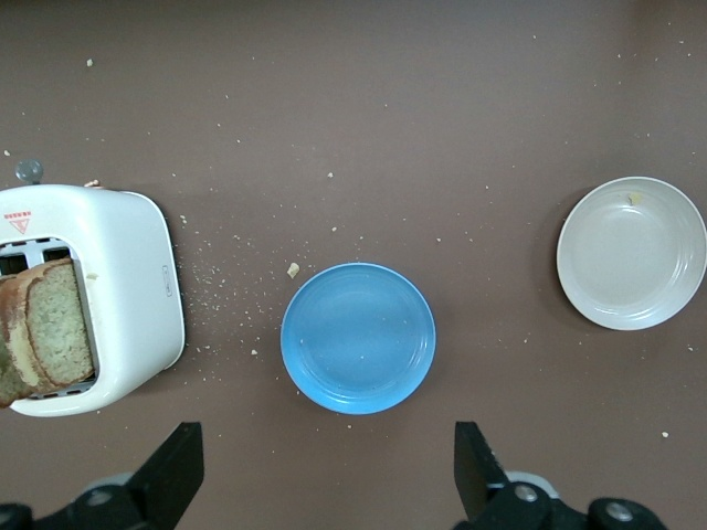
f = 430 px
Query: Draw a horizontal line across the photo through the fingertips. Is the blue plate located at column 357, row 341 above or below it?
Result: above
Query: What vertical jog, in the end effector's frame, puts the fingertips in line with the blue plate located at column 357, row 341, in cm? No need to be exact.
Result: down: 7
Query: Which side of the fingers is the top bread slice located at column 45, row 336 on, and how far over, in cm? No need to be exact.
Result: left: 25
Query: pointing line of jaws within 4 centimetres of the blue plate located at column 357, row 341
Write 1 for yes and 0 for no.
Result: 0
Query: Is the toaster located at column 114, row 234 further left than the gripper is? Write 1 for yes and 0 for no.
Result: 1
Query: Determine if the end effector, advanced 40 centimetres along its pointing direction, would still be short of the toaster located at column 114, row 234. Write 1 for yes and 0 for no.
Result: 0
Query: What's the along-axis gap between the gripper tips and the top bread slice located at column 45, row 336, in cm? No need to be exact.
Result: 19
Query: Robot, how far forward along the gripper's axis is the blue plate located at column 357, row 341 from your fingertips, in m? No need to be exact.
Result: 0.39
